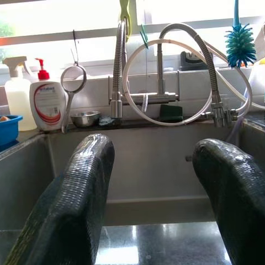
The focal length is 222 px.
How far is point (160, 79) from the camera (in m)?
0.583
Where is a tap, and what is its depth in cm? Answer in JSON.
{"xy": [145, 99], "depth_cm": 55.7}
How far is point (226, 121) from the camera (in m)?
0.466
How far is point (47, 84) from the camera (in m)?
0.586
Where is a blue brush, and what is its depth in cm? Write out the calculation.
Position in the image: (241, 46)
Endpoints: (227, 34), (251, 32)
Size in pixels = sqrt((251 - 227)^2 + (34 - 32)^2) = 24 px
Physical size ≈ 4.7 cm
Depth = focal length * physical size / size in pixels = 222 * 4.7 / 24 = 43.5 cm
